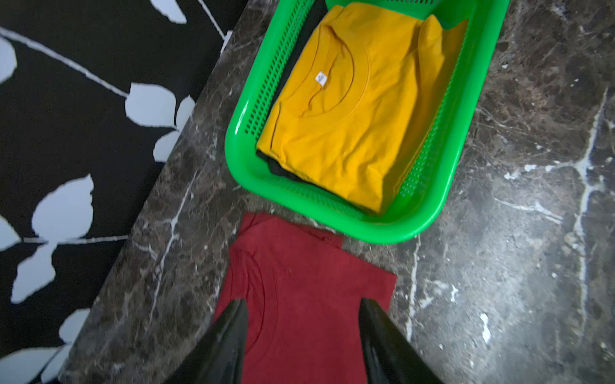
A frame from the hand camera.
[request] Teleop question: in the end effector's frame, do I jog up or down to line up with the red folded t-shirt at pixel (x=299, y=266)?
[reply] down
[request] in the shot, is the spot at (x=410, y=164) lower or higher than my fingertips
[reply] higher
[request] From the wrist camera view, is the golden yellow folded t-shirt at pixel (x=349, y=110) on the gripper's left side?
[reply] nope
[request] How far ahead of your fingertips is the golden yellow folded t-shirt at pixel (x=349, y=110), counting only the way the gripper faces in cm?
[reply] 24.8
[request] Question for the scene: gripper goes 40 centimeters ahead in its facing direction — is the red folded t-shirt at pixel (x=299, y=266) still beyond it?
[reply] nope
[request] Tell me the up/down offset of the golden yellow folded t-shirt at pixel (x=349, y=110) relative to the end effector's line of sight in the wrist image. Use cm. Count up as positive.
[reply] +4.3
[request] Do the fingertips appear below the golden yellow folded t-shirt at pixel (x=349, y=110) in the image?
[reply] yep
